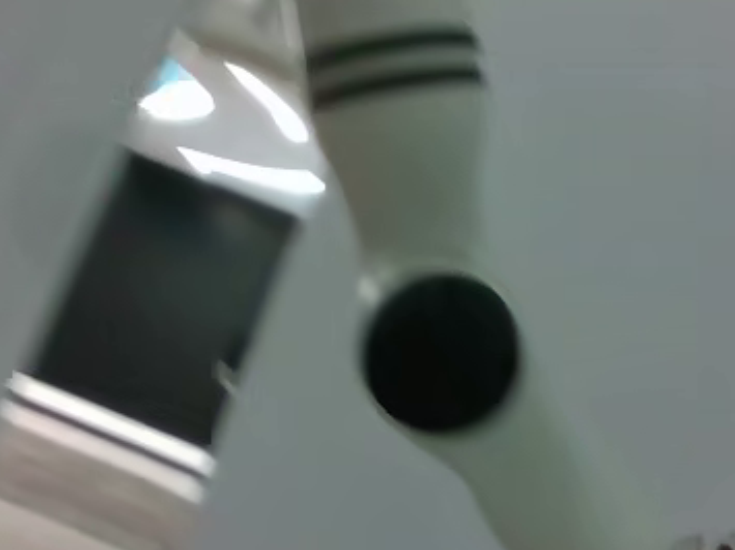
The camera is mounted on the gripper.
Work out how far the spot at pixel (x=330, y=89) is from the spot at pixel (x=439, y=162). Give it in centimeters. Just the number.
5

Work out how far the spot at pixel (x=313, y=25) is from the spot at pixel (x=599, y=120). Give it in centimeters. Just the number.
34

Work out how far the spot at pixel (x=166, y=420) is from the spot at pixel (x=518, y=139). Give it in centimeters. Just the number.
338

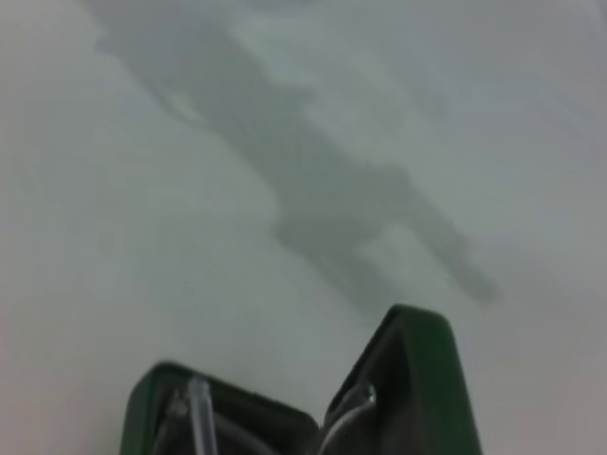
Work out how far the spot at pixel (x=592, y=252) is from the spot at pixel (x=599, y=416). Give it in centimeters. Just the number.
10

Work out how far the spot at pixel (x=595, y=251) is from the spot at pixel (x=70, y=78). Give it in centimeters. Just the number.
27

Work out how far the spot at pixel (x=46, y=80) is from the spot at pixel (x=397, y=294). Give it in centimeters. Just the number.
17

